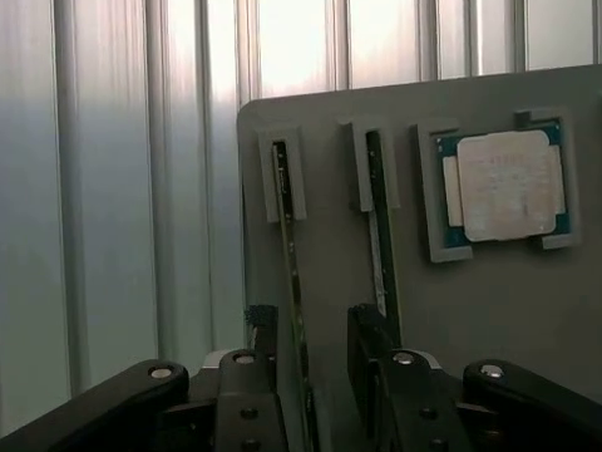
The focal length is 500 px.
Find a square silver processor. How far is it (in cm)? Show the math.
Location: (504, 192)
Edge pixels: (446, 190), (561, 181)
Size in the image = sqrt((561 - 446)^2 + (190 - 181)^2) = 115 px
Actual size: about 4.8 cm
Distance = focal length * actual size / size in the image = 500 * 4.8 / 115 = 20.9 cm
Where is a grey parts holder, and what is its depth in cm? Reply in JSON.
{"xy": [541, 309], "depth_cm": 21.1}
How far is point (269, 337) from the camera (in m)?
0.123
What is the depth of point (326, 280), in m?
0.207
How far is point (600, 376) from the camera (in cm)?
21.3
